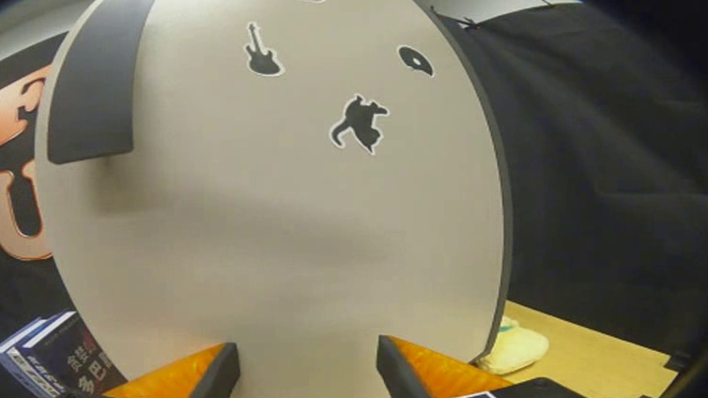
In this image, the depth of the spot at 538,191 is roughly 0.92 meters.
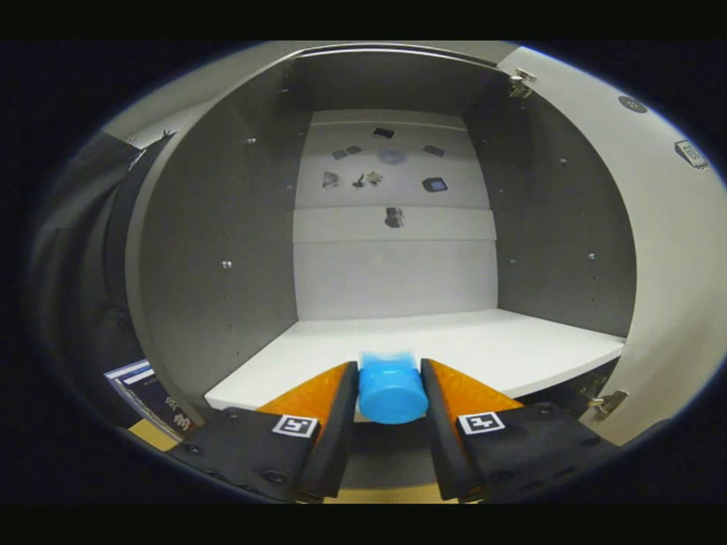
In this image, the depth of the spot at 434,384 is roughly 0.11 meters.
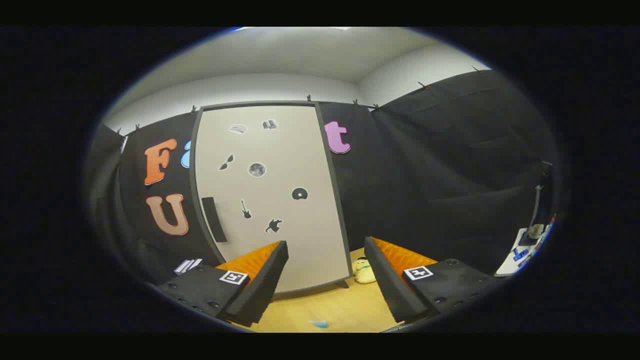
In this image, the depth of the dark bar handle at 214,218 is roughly 0.32 meters.
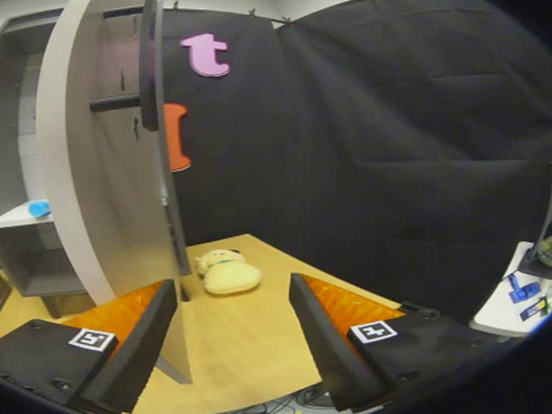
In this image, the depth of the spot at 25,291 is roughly 0.40 meters.
